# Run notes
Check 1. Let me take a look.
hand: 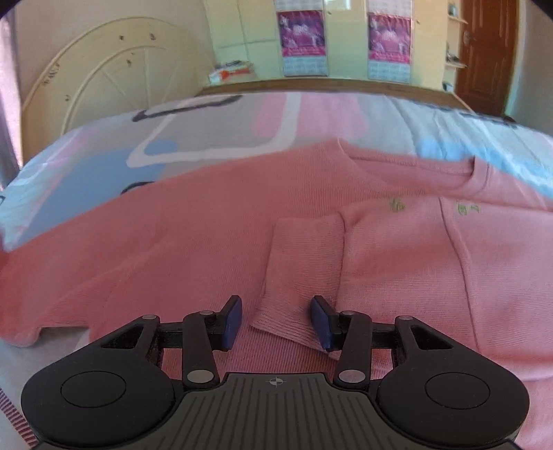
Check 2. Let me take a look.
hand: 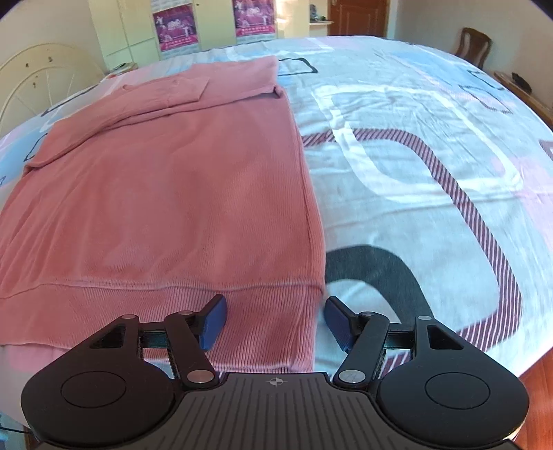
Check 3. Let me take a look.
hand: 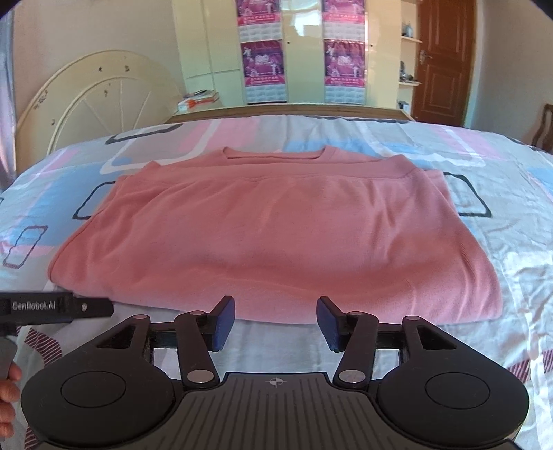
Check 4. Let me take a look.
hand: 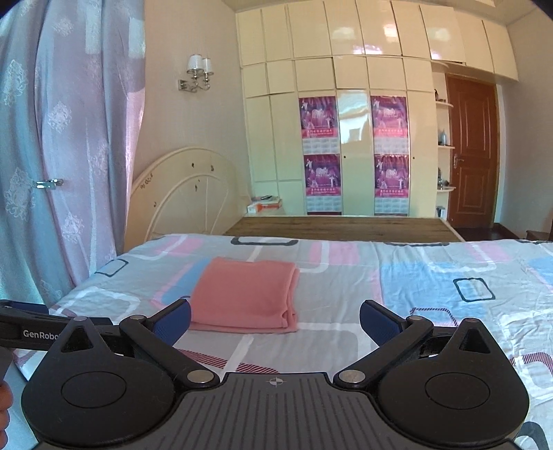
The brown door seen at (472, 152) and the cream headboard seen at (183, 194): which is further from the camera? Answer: The brown door.
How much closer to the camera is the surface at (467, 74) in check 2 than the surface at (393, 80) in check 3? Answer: 155.6 cm.
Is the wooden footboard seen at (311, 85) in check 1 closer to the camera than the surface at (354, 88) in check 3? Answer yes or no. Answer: Yes.
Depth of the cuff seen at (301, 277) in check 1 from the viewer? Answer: 16.8 cm.
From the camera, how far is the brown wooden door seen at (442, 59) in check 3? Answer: 199.4 cm.
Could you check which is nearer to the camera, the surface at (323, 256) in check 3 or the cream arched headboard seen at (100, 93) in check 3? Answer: The surface at (323, 256) in check 3.
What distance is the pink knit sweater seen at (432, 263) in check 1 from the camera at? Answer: 15.5 cm.
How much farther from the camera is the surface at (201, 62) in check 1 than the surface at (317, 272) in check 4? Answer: 97.8 cm.
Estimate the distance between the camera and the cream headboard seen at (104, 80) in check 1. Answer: 82.8 cm.
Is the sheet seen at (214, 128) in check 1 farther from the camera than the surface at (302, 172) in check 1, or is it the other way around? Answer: The sheet seen at (214, 128) in check 1.
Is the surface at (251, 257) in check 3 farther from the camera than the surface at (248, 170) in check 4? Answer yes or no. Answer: No.
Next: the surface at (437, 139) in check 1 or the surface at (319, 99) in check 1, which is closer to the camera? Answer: The surface at (437, 139) in check 1.
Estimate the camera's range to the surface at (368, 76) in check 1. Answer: 186.9 cm.
